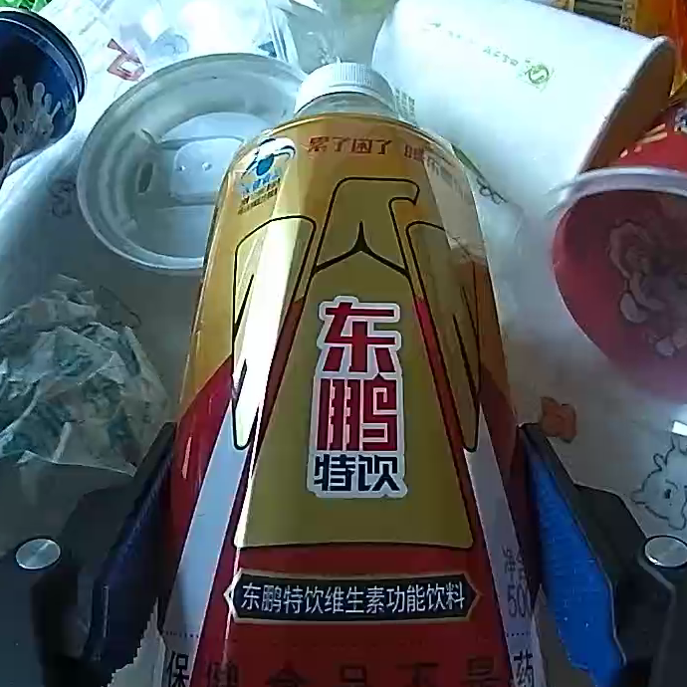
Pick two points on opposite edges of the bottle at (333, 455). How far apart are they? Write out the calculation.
True size ≈ 5.7 cm
Endpoints: (176, 455), (517, 455)
Size in pixels = 517 - 176 = 341 px
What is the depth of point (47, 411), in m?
0.125
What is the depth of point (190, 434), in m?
0.097
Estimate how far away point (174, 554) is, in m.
0.085
